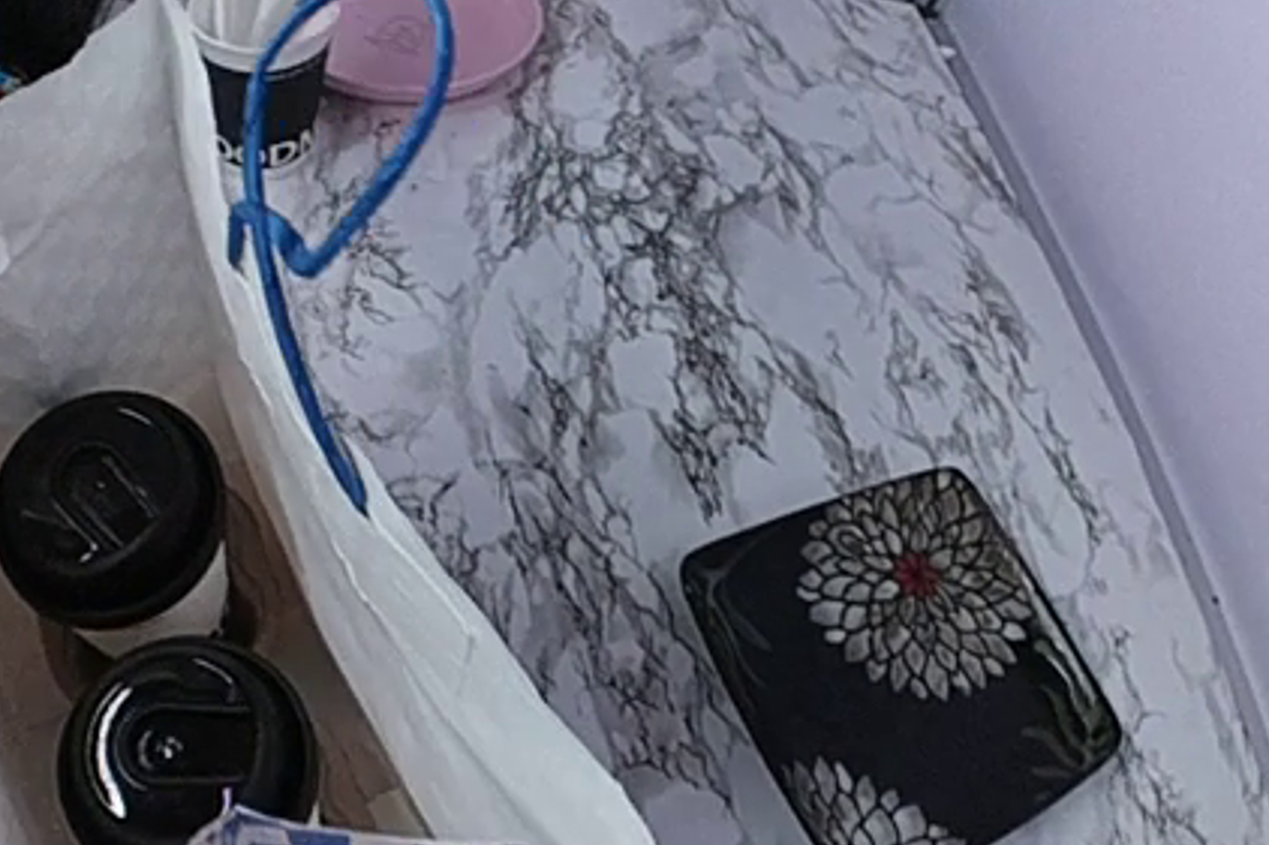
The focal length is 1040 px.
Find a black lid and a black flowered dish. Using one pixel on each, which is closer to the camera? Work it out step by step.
Black lid: at (109, 500), depth ≈ 29.4 cm
Black flowered dish: at (918, 699), depth ≈ 51.7 cm
Depths: 29.4 < 51.7
Closer to the camera: black lid
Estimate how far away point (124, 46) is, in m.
0.235
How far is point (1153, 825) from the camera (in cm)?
53.4
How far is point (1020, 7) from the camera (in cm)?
85.5
